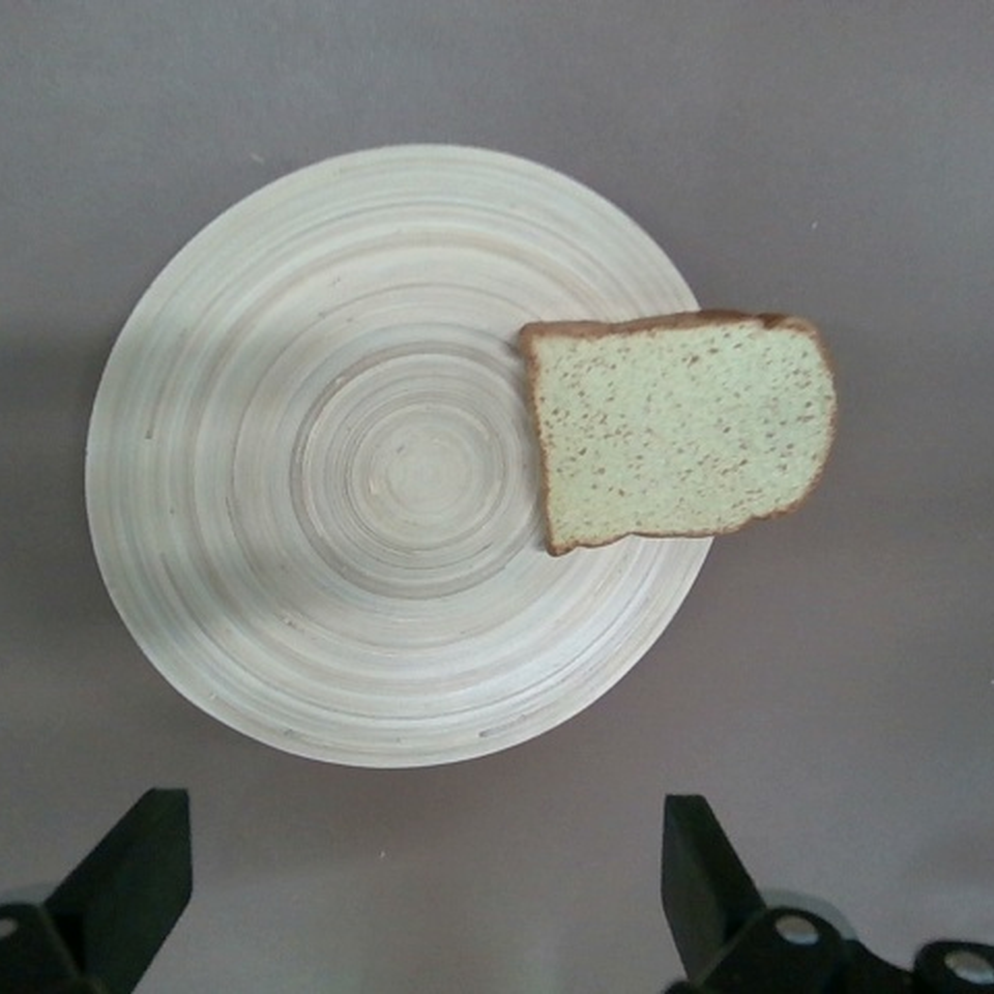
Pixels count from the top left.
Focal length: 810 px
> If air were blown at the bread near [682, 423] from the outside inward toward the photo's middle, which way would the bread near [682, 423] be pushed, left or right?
Left.
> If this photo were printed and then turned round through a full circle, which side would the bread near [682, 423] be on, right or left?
Right.
